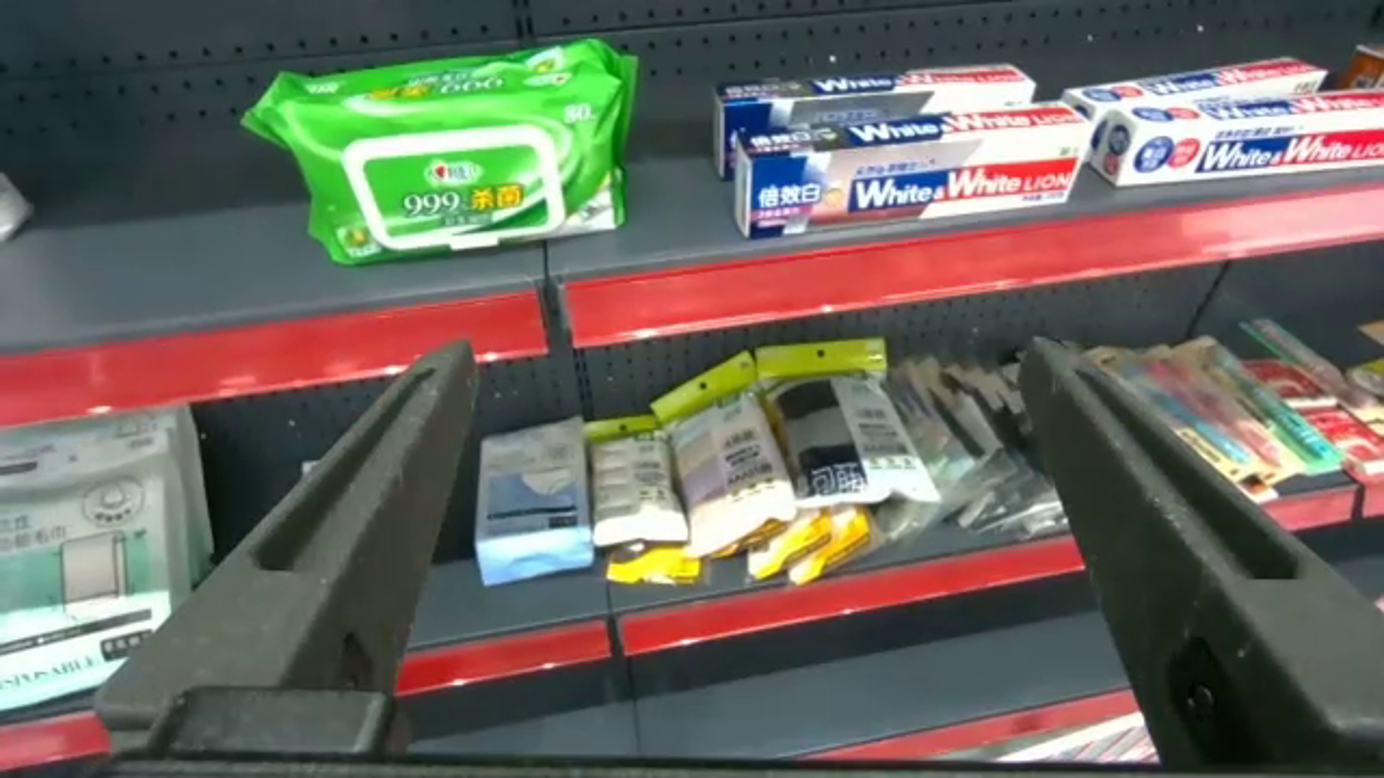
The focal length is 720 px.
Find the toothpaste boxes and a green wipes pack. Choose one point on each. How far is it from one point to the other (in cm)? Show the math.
Toothpaste boxes: at (909, 176), depth ≈ 42.9 cm
Green wipes pack: at (444, 150), depth ≈ 38.5 cm
Offset across the image ≈ 26.5 cm
Depth offset = 42.9 − 38.5 = 4.4 cm
Straight-line distance = √(offset across the image² + depth offset²) = √(26.5² + 4.4²) = 26.9 cm
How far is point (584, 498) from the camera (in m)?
0.74
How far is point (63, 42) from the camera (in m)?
0.53
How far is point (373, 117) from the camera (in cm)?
37.5
